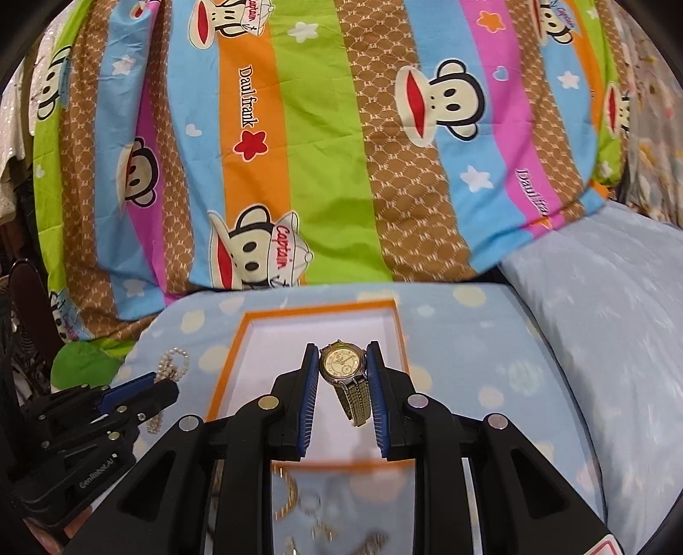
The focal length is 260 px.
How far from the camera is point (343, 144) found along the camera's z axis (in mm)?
436

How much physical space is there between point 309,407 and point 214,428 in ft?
0.106

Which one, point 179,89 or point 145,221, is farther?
point 145,221

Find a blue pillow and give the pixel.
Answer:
(619, 319)

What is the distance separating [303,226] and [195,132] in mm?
314

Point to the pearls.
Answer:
(172, 362)

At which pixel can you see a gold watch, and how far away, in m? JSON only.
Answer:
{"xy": [341, 362], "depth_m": 0.119}

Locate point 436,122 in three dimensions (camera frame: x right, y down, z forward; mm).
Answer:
(181, -320, 420)

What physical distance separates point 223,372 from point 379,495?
0.701 feet

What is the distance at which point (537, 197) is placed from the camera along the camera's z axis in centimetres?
40.1

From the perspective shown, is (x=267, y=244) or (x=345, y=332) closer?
(x=345, y=332)

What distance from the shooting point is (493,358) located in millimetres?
268

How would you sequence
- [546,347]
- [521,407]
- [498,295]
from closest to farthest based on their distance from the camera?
1. [521,407]
2. [546,347]
3. [498,295]

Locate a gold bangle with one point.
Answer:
(291,498)

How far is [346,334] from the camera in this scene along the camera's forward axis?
0.338 metres

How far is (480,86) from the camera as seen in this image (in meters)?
0.368

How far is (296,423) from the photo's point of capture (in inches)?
2.74

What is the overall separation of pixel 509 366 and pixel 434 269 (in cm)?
19.4

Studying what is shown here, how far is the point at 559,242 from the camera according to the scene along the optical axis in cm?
35.2

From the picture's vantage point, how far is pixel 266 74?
0.393m

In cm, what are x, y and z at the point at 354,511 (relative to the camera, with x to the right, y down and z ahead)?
(0.9, 18.9, 16.5)
